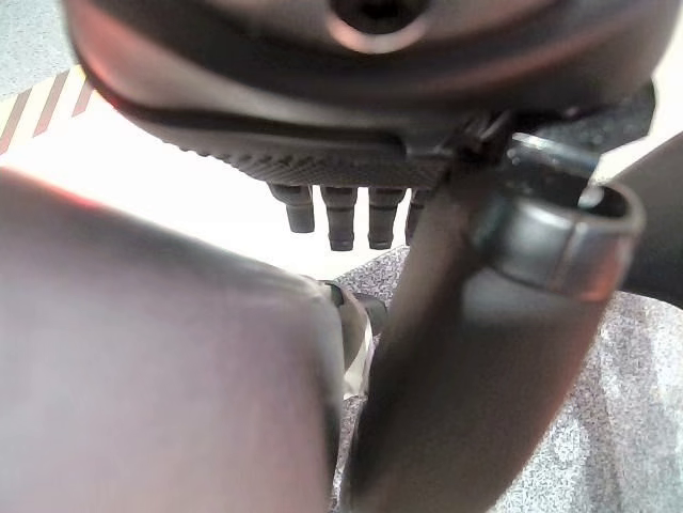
Q1. How far does the spot at pixel 295,44 lie from the point of view of this shot? (in cm) Return JSON.
A1. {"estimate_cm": 4.6}

Q2. How far does the spot at pixel 245,295 lie from the point of view of this shot? (in cm) Return JSON.
A2. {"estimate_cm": 7.6}

Q3. How far does the spot at pixel 8,392 lie from the point of view of this shot? (in cm) Return JSON.
A3. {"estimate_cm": 3.8}

Q4. How far does the spot at pixel 31,246 lie from the point of view of this shot? (in cm) Return JSON.
A4. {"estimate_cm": 4.3}

Q5. How far does the spot at pixel 469,28 lie from the point of view of this shot? (in cm) Return JSON.
A5. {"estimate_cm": 4.2}

Q6. How far does the spot at pixel 254,366 lie from the point of view of this shot? (in cm) Return JSON.
A6. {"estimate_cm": 7.3}

Q7. What's the distance from my viewpoint to the spot at pixel 297,191? (in cm) Return JSON.
A7. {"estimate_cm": 12.3}

